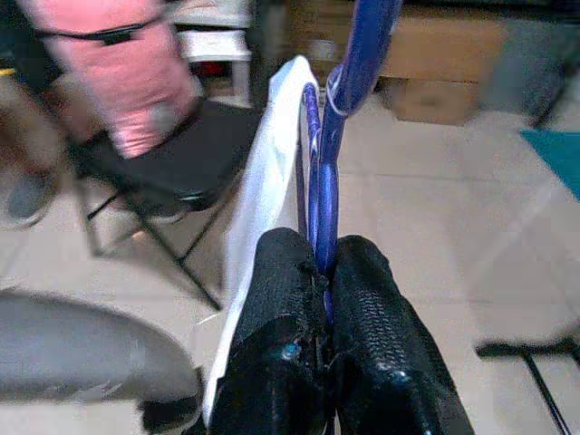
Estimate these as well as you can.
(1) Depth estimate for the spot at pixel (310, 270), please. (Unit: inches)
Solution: about 2.8 inches
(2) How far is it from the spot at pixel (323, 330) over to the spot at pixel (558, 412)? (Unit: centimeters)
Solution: about 106.7 centimeters
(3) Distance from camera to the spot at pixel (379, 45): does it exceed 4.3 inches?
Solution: no
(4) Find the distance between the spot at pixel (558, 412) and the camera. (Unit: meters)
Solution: about 0.830 meters
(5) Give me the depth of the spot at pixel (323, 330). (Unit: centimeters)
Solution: about 6.3 centimeters
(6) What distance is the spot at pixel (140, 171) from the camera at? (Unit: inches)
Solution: about 32.9 inches
